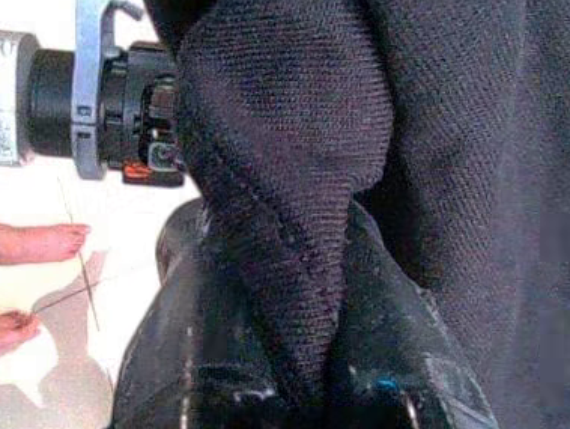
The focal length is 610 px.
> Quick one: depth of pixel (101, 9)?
25.8 cm.
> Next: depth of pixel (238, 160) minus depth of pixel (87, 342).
-97.4 cm.
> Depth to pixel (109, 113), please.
27.2 cm.
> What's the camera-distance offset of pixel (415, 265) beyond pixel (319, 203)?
2.9 cm.
